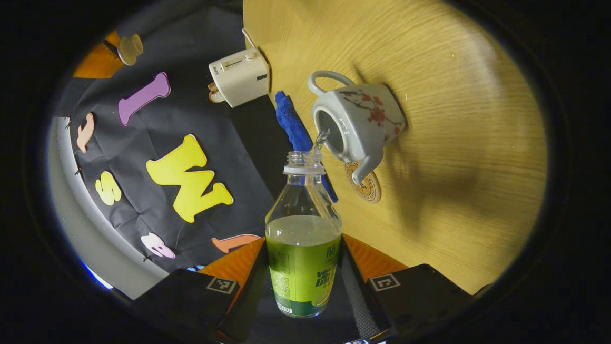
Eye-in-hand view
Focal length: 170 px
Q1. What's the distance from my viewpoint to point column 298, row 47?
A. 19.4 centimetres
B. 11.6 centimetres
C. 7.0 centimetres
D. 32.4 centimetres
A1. A

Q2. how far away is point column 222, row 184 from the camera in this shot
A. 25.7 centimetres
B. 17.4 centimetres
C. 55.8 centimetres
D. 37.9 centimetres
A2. C

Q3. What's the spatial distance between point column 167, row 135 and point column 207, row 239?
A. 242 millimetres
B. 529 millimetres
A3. B

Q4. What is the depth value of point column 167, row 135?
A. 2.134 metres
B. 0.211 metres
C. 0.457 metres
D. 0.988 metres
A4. C

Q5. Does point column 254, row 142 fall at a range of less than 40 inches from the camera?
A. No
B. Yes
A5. B

